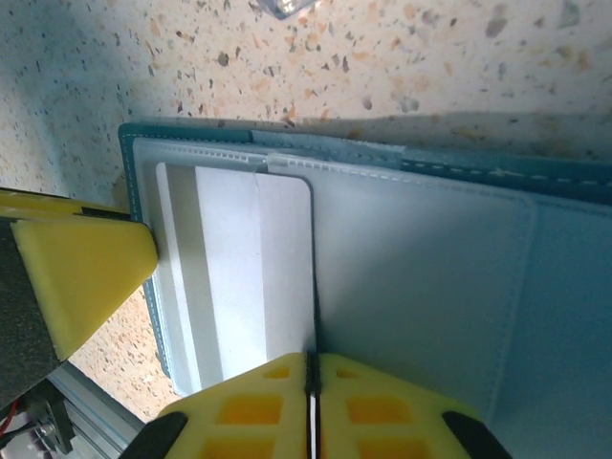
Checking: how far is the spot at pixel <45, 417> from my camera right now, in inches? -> 12.4in.
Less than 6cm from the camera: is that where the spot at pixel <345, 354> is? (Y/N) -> N.
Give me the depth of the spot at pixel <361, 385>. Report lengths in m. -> 0.073m.
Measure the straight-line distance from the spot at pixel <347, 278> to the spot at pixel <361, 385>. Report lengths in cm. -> 2.2cm.
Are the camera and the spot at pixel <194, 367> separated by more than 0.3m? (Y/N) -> N.
